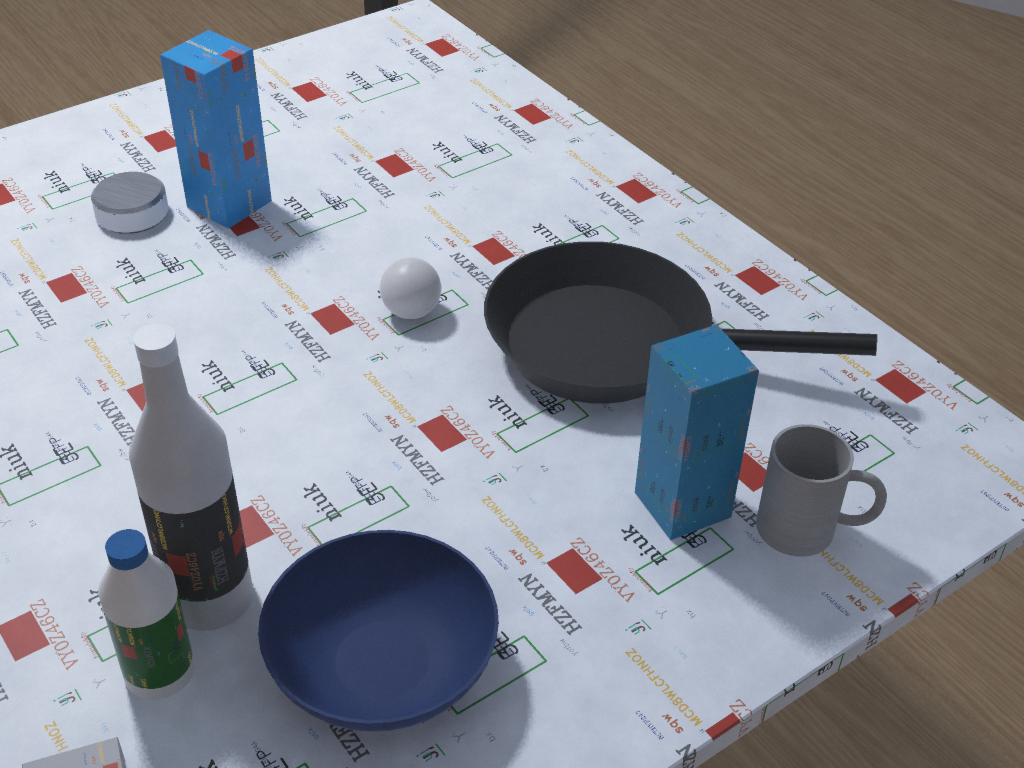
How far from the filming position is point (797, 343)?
4.494 feet

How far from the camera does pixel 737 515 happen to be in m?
1.272

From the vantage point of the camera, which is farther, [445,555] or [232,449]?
[232,449]

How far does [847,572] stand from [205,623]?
570mm

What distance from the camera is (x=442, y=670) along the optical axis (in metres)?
1.131

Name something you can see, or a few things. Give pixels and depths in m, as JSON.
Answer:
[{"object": "bottle", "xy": [188, 489], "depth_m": 1.047}, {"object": "ball", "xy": [410, 288], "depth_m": 1.428}]

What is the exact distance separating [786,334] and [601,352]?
0.194 meters

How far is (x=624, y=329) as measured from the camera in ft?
4.797

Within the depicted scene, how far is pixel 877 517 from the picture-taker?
1273mm

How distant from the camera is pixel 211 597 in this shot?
1137mm

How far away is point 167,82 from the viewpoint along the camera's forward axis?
1503mm

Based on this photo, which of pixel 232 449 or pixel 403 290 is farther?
pixel 403 290

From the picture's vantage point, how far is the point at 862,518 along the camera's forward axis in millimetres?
1229

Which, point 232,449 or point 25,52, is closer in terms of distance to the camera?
point 232,449

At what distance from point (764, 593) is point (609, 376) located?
1.004 ft

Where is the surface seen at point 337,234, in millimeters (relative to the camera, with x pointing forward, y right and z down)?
(1586, -205, -175)

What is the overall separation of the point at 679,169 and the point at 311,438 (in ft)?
6.817

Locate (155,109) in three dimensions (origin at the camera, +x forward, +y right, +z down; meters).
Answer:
(1.782, -0.469, -0.361)
